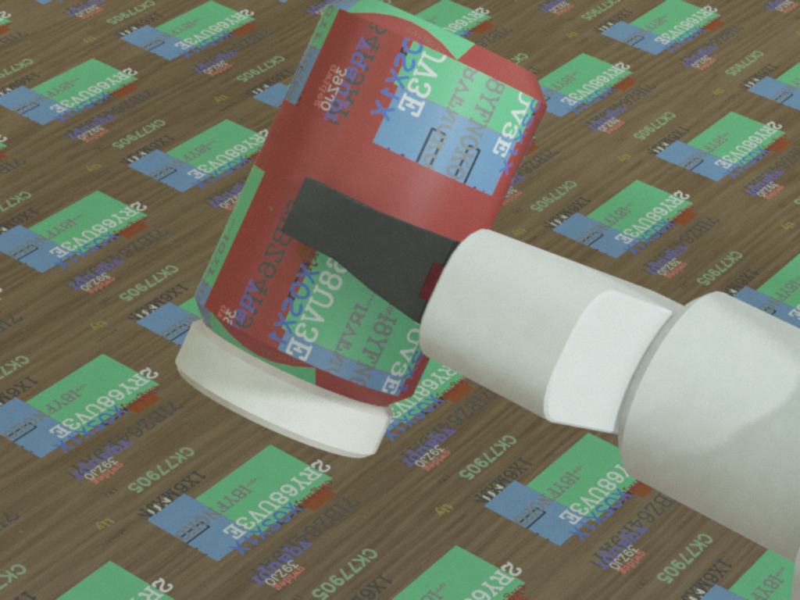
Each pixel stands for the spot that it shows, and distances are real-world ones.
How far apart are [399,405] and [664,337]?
49.32 inches

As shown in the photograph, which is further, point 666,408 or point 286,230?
point 286,230

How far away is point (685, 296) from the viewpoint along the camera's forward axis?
6.254 feet

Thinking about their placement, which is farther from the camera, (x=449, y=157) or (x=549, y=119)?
(x=549, y=119)

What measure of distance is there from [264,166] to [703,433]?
137mm

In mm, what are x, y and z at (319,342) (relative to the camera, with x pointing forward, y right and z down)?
(537, -20, 11)

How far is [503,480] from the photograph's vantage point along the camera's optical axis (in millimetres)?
1678

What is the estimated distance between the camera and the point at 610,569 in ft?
5.245

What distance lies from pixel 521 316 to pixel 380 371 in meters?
0.084

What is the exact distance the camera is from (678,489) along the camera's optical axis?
504 millimetres

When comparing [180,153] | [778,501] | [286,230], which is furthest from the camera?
[180,153]

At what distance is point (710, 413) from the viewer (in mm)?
491

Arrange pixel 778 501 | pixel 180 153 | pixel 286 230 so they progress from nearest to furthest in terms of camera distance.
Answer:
1. pixel 778 501
2. pixel 286 230
3. pixel 180 153

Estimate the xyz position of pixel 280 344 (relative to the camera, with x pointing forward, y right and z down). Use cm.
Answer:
(53.8, -3.0, 1.1)

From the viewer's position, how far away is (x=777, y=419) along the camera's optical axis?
48.4 centimetres

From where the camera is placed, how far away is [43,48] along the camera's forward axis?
2.217m

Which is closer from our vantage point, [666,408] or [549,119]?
[666,408]

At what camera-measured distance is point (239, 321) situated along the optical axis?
54.2cm

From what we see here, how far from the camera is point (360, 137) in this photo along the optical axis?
1.751 feet

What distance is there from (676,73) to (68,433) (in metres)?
0.861

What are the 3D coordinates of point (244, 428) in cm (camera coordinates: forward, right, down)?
(171.2, -12.5, 10.3)

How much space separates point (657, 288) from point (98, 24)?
714 millimetres

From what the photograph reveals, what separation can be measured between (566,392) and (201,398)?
128.6cm
